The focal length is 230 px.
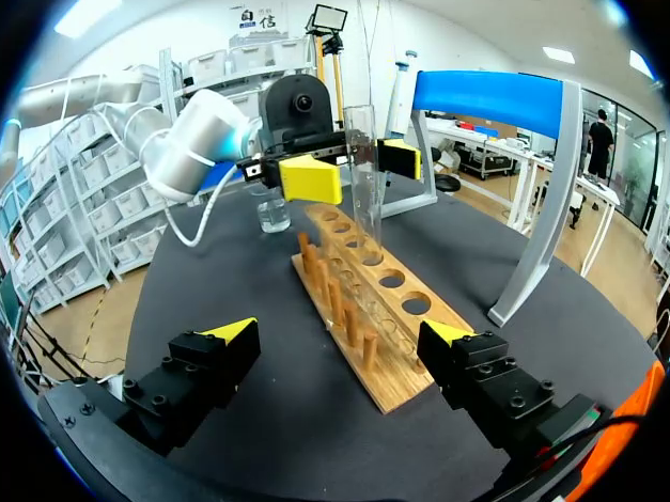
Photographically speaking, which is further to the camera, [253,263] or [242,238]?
[242,238]

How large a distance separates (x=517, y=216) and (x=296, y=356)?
6.846 feet

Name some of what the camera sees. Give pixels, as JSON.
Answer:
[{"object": "beaker", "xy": [274, 213]}]

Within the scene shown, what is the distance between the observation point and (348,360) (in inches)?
7.63

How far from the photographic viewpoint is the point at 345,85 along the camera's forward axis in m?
1.959

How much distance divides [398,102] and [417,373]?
1.123 feet

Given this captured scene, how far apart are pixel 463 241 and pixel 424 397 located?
264 mm

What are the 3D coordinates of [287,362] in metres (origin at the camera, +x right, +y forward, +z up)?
(-0.048, 0.207, -0.114)

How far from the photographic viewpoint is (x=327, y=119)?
203 millimetres

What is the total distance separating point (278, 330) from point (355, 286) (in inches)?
4.09

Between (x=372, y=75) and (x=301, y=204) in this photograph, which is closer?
(x=301, y=204)

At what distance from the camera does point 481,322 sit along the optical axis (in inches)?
8.28

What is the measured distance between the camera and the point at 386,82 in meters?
2.077

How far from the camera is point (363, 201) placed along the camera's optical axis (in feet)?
0.509

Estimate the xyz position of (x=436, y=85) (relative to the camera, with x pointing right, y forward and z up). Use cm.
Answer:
(14.1, 22.8, 22.9)

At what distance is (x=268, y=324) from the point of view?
248mm

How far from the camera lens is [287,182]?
14.2cm

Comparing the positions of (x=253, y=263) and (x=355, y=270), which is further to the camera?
(x=253, y=263)
